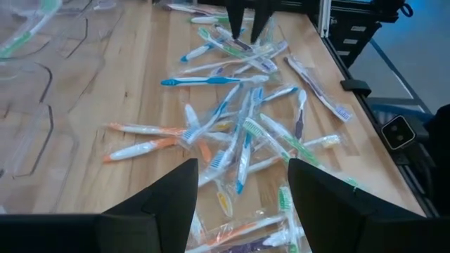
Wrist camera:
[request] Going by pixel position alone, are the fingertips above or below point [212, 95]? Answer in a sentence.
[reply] In the frame, the fingertips are below point [212, 95].
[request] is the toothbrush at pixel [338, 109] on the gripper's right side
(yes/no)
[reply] yes
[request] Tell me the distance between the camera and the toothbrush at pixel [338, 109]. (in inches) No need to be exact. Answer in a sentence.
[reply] The camera sees the toothbrush at pixel [338, 109] at a depth of 16 inches.
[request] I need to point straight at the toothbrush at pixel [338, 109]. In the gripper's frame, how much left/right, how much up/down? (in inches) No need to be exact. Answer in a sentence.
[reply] The alignment correction needed for the toothbrush at pixel [338, 109] in the end effector's frame is 7 inches to the right and 2 inches down.
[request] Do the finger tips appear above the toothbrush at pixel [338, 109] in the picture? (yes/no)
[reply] No.
